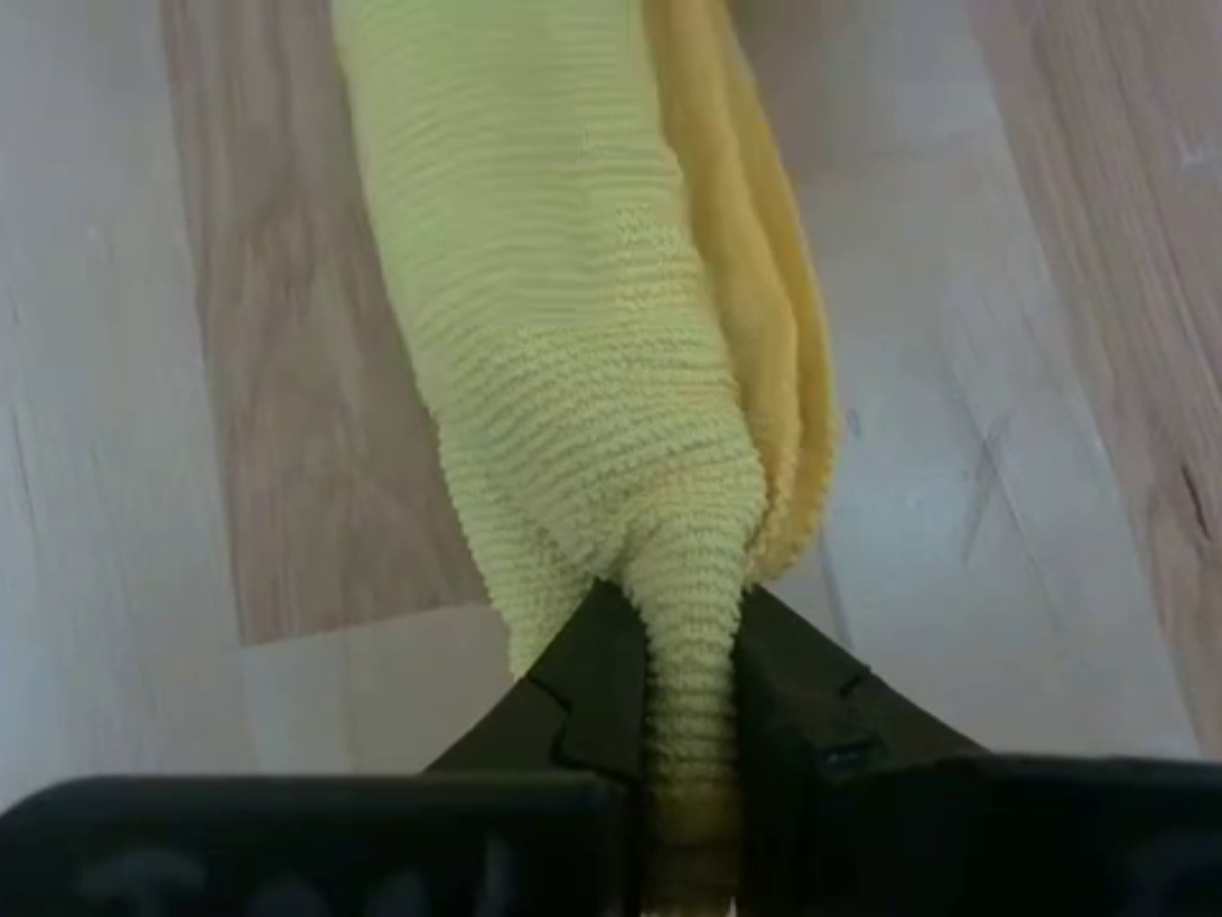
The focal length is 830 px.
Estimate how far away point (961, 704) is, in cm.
11.9
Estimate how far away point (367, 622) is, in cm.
12.6
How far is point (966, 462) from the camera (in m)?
0.124
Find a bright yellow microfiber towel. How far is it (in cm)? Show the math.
Pixel: (566, 306)
Edge pixels: (440, 440), (806, 351)
Span in pixels = √((806 − 440)² + (440 − 351)²) = 377 px
Actual span ≈ 4.8 cm
Distance from the camera = focal length × actual span / span in pixels = 830 × 4.8 / 377 = 10.6 cm
